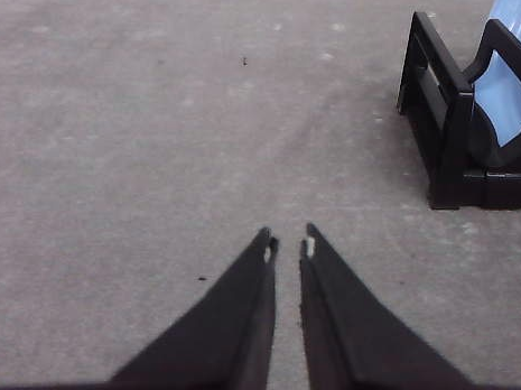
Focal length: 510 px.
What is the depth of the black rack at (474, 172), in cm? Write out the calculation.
Actual span ≈ 10.5 cm
Opposite edges: (514, 208), (517, 39)
Apparent span = sqrt((517 - 514)^2 + (208 - 39)^2) = 169 px
Depth = focal length * actual span / apparent span = 510 * 10.5 / 169 = 31.7 cm
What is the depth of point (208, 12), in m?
0.579
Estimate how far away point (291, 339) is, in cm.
23.0
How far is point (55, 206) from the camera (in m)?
0.302
